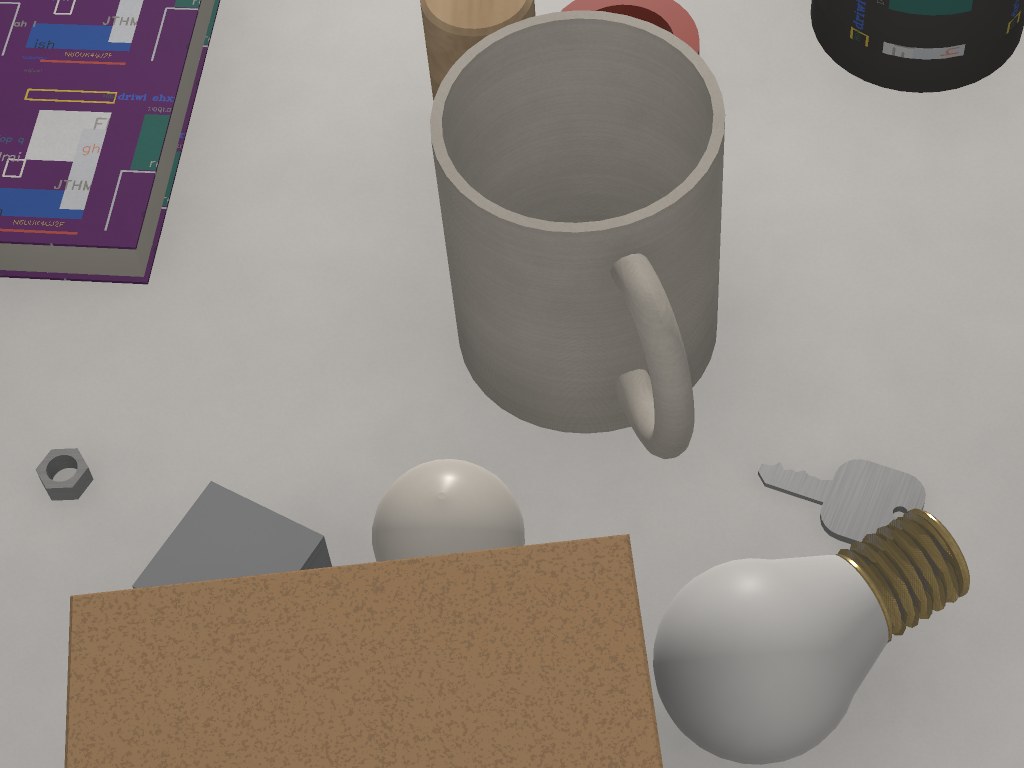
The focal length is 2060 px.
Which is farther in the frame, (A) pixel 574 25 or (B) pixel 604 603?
(A) pixel 574 25

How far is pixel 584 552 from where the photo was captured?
1.492ft

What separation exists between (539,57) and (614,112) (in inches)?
1.19

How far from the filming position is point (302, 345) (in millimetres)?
599

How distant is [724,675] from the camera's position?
0.482 meters

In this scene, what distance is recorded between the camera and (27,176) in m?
0.618

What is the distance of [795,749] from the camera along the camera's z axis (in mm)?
491

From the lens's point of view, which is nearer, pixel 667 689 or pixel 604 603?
pixel 604 603

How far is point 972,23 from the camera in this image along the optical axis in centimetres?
61.7

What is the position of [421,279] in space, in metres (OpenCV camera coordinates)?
(-0.027, -0.031, 0.610)

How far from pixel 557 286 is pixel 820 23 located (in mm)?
177

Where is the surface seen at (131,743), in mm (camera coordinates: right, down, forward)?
(-80, 76, 435)

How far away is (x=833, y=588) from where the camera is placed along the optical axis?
19.53 inches

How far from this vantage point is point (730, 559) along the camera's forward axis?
0.550 meters

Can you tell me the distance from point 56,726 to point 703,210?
21.3cm

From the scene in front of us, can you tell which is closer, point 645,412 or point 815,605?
point 815,605

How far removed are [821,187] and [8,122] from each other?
9.78 inches
